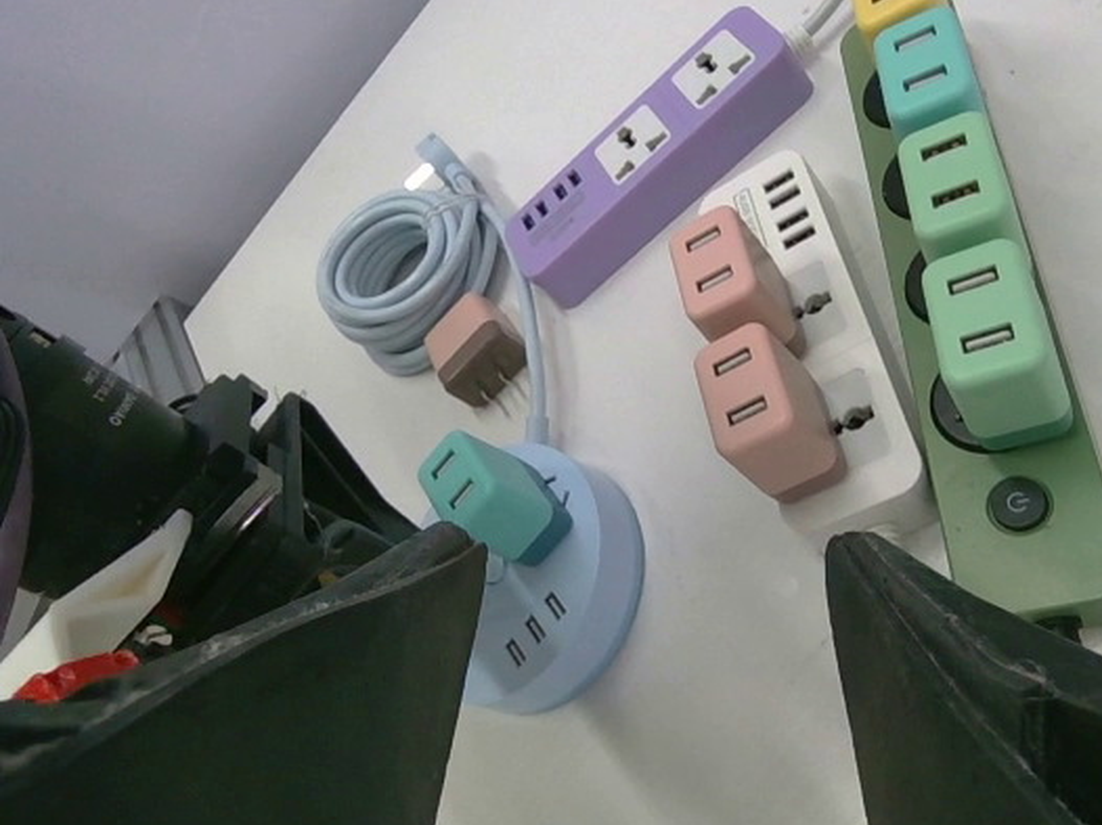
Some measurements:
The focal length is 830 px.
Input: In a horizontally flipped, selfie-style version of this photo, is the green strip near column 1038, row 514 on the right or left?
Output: left
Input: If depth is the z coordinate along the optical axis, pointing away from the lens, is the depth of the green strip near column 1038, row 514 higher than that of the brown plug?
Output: no
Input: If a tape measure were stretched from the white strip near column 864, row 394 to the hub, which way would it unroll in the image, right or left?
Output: left
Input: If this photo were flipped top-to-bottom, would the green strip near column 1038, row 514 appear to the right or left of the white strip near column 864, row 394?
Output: right
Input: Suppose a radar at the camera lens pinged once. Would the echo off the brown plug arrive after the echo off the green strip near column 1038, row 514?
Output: yes
